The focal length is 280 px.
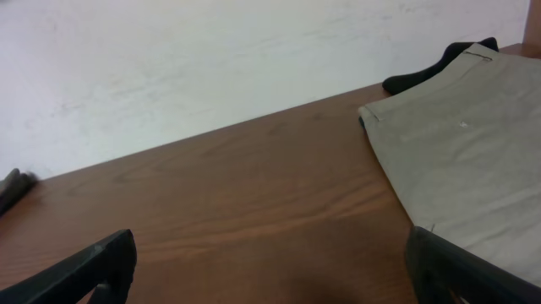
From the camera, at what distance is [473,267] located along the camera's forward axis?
6.7 centimetres

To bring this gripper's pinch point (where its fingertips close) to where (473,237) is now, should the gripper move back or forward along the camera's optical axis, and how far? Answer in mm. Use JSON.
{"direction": "forward", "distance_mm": 138}

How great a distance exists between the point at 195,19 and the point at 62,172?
1.627ft

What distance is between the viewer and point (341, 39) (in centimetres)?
52.6

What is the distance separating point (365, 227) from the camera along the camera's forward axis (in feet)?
0.964

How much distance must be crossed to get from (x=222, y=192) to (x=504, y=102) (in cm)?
38.4

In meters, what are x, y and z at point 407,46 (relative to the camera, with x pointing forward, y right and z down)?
(0.537, 0.276, -0.207)

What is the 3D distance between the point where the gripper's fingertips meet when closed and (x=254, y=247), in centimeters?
23.1

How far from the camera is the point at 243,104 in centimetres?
58.5

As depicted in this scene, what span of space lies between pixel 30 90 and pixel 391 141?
0.689 m

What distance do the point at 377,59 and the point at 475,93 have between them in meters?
0.223

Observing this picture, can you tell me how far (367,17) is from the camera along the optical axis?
0.508m

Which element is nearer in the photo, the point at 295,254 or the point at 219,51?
the point at 295,254

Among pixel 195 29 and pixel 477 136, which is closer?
pixel 477 136

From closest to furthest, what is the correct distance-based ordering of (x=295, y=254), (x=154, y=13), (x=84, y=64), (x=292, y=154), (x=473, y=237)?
(x=473, y=237)
(x=295, y=254)
(x=292, y=154)
(x=154, y=13)
(x=84, y=64)

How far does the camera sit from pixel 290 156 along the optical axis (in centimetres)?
45.0

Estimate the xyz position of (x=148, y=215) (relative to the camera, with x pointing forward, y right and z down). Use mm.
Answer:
(420, -184, 100)

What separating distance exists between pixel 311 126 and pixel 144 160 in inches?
14.26

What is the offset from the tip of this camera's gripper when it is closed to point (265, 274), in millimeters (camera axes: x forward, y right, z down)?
(186, -2, 92)

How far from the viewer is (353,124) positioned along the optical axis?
0.478 m

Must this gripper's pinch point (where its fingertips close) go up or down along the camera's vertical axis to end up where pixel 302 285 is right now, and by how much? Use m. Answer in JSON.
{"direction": "down", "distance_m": 0.093}

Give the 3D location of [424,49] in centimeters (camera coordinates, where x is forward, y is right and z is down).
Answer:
(54.1, 31.2, -20.2)

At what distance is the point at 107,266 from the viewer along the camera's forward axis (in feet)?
0.268

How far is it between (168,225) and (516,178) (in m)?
0.406

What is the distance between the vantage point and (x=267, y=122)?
0.582m

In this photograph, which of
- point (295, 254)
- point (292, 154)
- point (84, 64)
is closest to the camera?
point (295, 254)

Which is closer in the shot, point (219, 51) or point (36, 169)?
point (219, 51)
